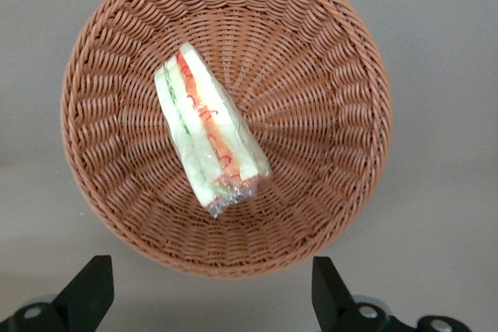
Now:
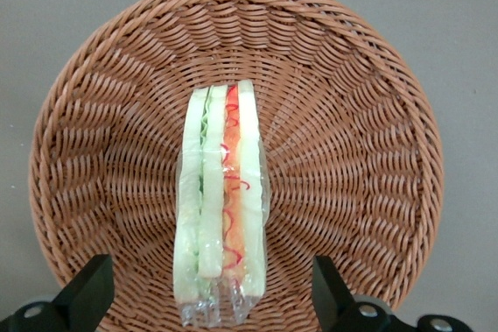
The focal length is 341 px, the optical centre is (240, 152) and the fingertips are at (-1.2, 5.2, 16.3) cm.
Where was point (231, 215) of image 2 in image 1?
[213, 136]
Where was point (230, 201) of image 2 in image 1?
[209, 128]
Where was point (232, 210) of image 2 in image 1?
[212, 132]
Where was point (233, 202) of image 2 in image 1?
[210, 127]
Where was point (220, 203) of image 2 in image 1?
[204, 132]
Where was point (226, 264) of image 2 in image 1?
[223, 167]
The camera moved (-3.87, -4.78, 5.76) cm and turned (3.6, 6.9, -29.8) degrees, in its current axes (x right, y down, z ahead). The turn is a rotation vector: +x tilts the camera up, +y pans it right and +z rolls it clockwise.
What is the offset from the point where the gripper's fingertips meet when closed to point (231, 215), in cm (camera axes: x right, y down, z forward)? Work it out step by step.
Match in image 1: (213, 136)
Lens distortion: small
With the camera's turn undone = (213, 136) rotated by (-3.6, -6.9, 29.8) degrees = (179, 134)
Parallax in y = 134 − 215 = -81 px
Pixels from centre = 134 − 152 = -18 px
Depth = (focal length × move down − pixels from centre × move ahead) / parallax = (341 × (-4.78) − (-18) × 5.76) / (-81) = (-1629.98 − (-103.68)) / (-81) = -1526.3 / (-81) = 18.8 cm
Right of the camera = (x − centre x) × depth / focal length = (231 − 240) × 18.8 / 341 = -0.5 cm
Down from the camera = (y − centre y) × depth / focal length = (215 − 152) × 18.8 / 341 = 3.5 cm
Offset = (right, down, depth) − fingertips = (-0.5, 3.5, 18.8) − (-1.2, 5.2, 16.3) = (0.7, -1.7, 2.5) cm
Would closing now pinch that exact spot? no
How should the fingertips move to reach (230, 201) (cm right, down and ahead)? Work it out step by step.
Match in image 1: (209, 128)
Lens distortion: small
With the camera's turn undone = (209, 128) rotated by (-3.6, -6.9, 29.8) degrees = (180, 125)
Parallax in y = 125 − 201 = -76 px
Pixels from centre = 125 − 152 = -27 px
Depth = (focal length × move down − pixels from centre × move ahead) / parallax = (341 × (-4.78) − (-27) × 5.76) / (-76) = (-1629.98 − (-155.52)) / (-76) = -1474.46 / (-76) = 19.4 cm
Right of the camera = (x − centre x) × depth / focal length = (230 − 240) × 19.4 / 341 = -0.6 cm
Down from the camera = (y − centre y) × depth / focal length = (201 − 152) × 19.4 / 341 = 2.8 cm
Offset = (right, down, depth) − fingertips = (-0.6, 2.8, 19.4) − (-1.2, 5.2, 16.3) = (0.6, -2.4, 3.1) cm
Would closing now pinch that exact spot? no
